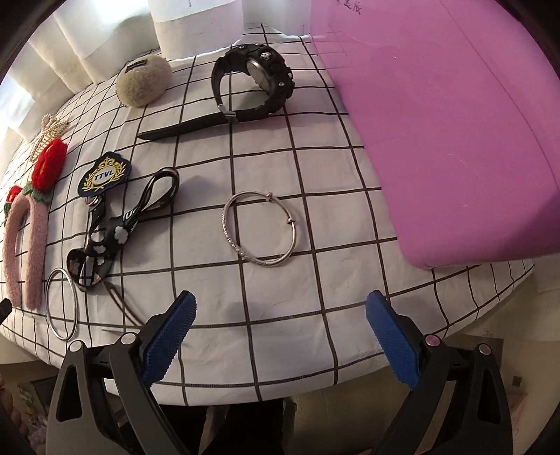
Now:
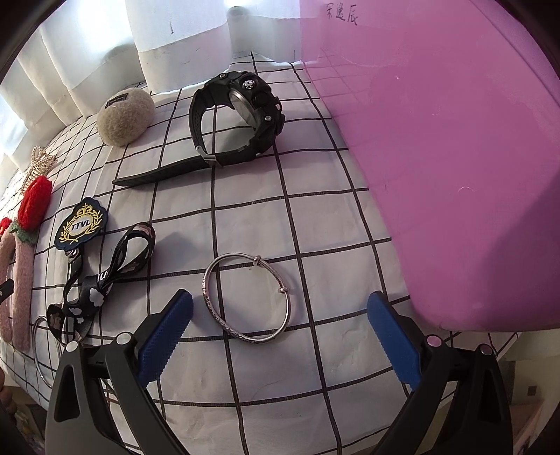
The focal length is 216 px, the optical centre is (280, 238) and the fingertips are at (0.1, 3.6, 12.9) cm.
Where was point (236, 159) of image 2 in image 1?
[252, 116]
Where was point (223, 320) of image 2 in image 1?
[239, 246]
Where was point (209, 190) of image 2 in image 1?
[228, 141]
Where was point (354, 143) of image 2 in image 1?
[353, 109]
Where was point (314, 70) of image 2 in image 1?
[321, 44]
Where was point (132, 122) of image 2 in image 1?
[152, 85]
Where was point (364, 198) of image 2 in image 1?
[359, 154]
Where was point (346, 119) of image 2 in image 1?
[347, 89]
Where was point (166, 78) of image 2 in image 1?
[181, 46]
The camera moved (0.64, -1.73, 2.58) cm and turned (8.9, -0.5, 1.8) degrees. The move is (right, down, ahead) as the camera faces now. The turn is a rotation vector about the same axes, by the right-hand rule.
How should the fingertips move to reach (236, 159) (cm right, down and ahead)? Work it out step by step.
Match in image 1: (252, 116)
Lens distortion: too large to triangulate
Depth ≈ 13.8 cm
Right of the camera ≈ -3.0 cm
Down from the camera ≈ -5.4 cm
From the fingertips = (right, down, depth) - fingertips = (-3.0, -5.4, 13.8) - (0.1, 3.6, 12.9) = (-3.1, -9.0, 0.9) cm
Would closing now pinch that exact spot? no
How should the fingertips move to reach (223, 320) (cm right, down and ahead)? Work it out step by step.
Match in image 1: (239, 246)
Lens distortion: too large to triangulate
Depth ≈ 10.8 cm
Right of the camera ≈ -3.0 cm
Down from the camera ≈ 4.5 cm
From the fingertips = (right, down, depth) - fingertips = (-3.0, 4.5, 10.8) - (0.1, 3.6, 12.9) = (-3.1, 0.9, -2.1) cm
Would closing now pinch that exact spot? maybe
